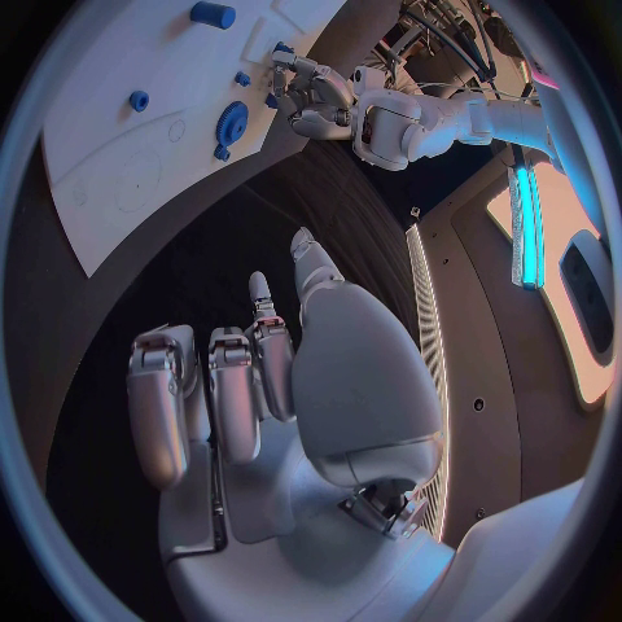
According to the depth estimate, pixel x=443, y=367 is 124 cm from the camera.
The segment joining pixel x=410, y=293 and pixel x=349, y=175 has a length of 129 cm.
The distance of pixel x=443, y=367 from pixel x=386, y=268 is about 90 cm.
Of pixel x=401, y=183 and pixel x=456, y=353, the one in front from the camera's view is pixel x=456, y=353.
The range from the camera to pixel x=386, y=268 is 151 cm.
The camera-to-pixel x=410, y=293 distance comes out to 176 cm.
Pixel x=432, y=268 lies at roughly 187 cm from the camera.
